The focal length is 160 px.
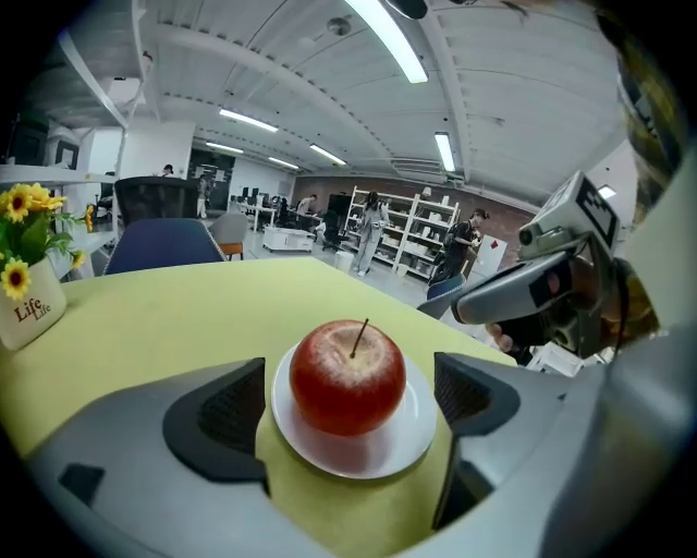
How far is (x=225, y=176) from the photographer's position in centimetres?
455.6

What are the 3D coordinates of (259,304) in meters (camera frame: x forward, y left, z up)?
(0.230, 0.138, -0.041)

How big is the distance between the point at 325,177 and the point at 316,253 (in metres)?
3.564

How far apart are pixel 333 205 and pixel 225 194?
4145mm

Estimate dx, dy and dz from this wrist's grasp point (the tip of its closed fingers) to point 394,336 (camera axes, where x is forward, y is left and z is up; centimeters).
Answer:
(13.5, -6.1, -3.8)

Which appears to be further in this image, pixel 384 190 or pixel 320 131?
pixel 384 190

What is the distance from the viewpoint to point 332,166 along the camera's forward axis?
16.698ft

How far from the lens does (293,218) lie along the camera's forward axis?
490.0cm

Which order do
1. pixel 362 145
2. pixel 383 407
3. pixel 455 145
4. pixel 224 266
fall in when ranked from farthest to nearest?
pixel 362 145 > pixel 455 145 > pixel 224 266 > pixel 383 407

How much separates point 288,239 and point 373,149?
2.980m

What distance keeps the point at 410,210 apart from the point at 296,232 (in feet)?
9.549

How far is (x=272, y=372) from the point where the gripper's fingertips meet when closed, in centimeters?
9.5

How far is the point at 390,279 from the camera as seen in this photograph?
3422 millimetres

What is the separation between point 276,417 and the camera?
92 mm

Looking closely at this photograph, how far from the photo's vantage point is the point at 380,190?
178.94 inches

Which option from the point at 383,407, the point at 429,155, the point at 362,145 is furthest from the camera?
the point at 362,145

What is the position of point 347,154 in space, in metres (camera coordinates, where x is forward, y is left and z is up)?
(4.068, 0.082, 3.552)

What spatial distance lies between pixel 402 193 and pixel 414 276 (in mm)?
2344

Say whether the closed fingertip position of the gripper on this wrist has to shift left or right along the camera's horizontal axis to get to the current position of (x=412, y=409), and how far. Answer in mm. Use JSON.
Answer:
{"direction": "right", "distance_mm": 47}

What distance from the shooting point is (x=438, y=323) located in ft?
1.038

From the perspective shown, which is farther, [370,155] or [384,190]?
[384,190]

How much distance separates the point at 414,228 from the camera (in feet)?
13.040

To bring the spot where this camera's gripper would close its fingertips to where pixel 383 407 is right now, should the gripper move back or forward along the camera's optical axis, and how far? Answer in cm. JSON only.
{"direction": "back", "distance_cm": 3.8}

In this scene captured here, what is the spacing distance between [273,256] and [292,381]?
305.1 cm

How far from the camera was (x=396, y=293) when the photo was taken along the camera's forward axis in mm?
2777

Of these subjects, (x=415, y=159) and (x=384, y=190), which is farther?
(x=384, y=190)

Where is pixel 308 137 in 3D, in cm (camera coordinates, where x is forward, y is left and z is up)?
(349.7, 110.9, 370.1)
